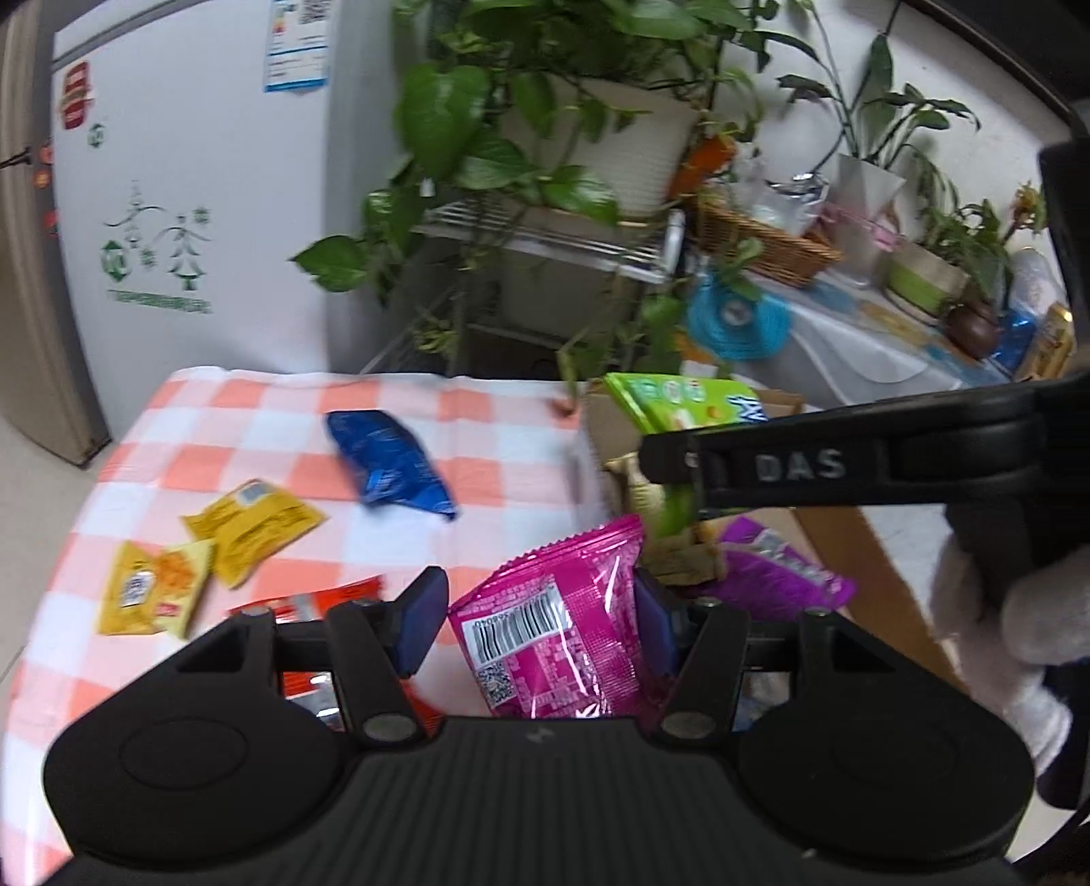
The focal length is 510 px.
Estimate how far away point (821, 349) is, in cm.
46.9
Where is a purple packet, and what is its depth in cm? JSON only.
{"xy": [774, 583], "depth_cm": 28.4}
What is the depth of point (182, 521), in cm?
27.4
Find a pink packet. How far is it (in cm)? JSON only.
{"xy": [546, 635], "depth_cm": 13.5}
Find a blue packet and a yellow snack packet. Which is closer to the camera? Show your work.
Blue packet: pixel (392, 469), depth ≈ 31.9 cm
Yellow snack packet: pixel (183, 567), depth ≈ 25.1 cm
Comparison: 25.1 < 31.9
Closer: yellow snack packet
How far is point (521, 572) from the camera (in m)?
0.146
